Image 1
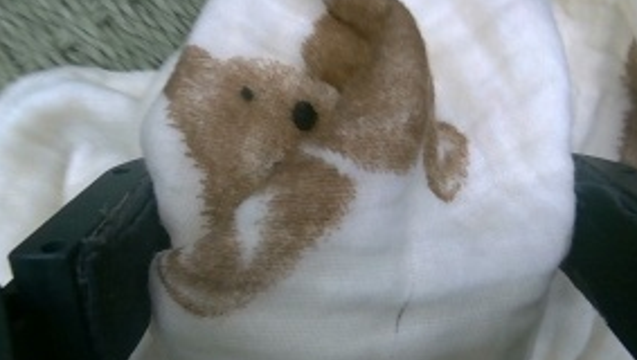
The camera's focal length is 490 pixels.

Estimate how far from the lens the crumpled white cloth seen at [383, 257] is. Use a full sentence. In camera coordinates, the crumpled white cloth seen at [383, 257] has a depth of 7.6 centimeters.
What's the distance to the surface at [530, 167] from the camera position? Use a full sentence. Along the camera's viewing axis, the surface at [530, 167] is 8.2 centimeters out.
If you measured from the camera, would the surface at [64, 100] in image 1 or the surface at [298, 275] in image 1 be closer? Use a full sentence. Of the surface at [298, 275] in image 1 and the surface at [64, 100] in image 1, the one nearer the lens is the surface at [298, 275] in image 1.
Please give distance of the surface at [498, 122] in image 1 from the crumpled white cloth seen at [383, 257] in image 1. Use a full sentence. From the surface at [498, 122] in image 1 to the crumpled white cloth seen at [383, 257] in image 1 it is 3.1 centimeters.
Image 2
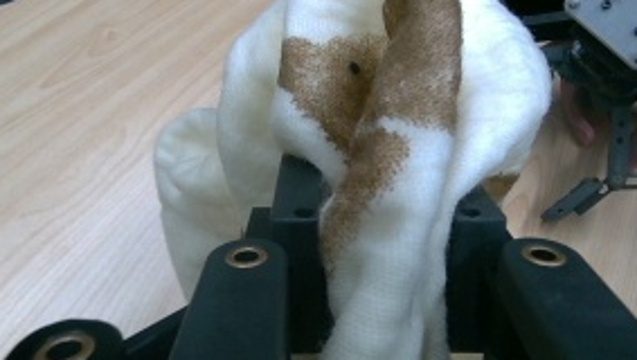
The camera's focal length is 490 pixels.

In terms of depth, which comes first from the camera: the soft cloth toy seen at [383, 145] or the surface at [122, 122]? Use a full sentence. Comparing how far the soft cloth toy seen at [383, 145] and the surface at [122, 122] are from the camera, the nearer is the soft cloth toy seen at [383, 145].
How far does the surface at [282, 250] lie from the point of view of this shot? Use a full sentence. The distance from the camera to the surface at [282, 250] is 7.7 centimeters.
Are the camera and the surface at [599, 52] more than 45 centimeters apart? no
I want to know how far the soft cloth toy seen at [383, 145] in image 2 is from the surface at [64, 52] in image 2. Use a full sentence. As the crow flies, the soft cloth toy seen at [383, 145] in image 2 to the surface at [64, 52] in image 2 is 32.1 centimeters.
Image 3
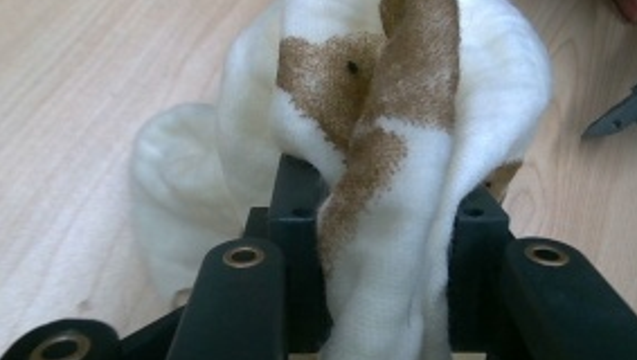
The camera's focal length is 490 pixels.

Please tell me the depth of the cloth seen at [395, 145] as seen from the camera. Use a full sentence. The estimated depth of the cloth seen at [395, 145] from the camera is 7.9 centimeters.
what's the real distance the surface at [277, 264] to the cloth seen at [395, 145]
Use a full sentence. distance from the surface at [277, 264] to the cloth seen at [395, 145] is roughly 2.7 centimeters
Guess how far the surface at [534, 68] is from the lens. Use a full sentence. In this image, the depth of the surface at [534, 68] is roughly 9.6 centimeters.
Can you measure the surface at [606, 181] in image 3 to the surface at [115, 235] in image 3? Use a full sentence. The distance of the surface at [606, 181] in image 3 from the surface at [115, 235] in image 3 is about 19.4 centimeters.
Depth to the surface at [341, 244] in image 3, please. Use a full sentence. The surface at [341, 244] in image 3 lies at roughly 8.2 centimeters from the camera.
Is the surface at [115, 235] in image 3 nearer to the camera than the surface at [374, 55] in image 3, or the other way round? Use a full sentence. When the surface at [374, 55] in image 3 and the surface at [115, 235] in image 3 are compared by distance to the camera, the closer is the surface at [374, 55] in image 3.
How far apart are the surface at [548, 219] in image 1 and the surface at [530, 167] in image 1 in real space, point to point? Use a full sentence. The 3D distance between the surface at [548, 219] in image 1 and the surface at [530, 167] in image 1 comes to 0.9 centimeters.
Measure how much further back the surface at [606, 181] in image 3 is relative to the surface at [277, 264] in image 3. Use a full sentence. The distance from the camera to the surface at [606, 181] in image 3 exceeds that to the surface at [277, 264] in image 3 by 12.8 centimeters.
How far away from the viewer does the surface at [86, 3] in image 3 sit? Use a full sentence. From the lens, the surface at [86, 3] in image 3 is about 19.9 centimeters away.
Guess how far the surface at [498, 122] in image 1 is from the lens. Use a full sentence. The image puts the surface at [498, 122] in image 1 at a depth of 8.4 centimeters.
